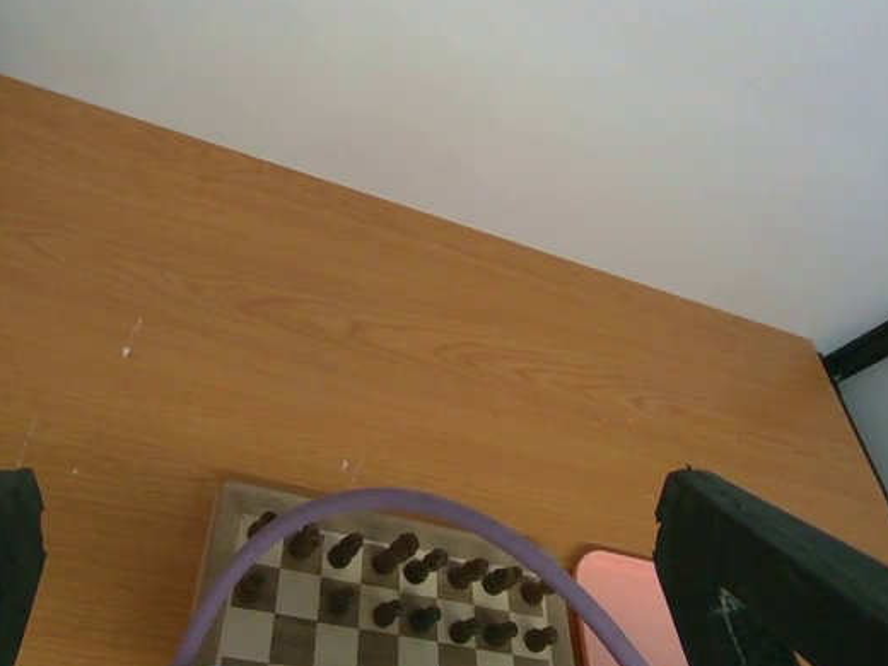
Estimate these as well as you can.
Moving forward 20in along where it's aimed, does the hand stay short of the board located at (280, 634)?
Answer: No
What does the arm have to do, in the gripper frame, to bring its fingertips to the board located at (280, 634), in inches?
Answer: Left 1.8in, down 13.1in, forward 8.9in
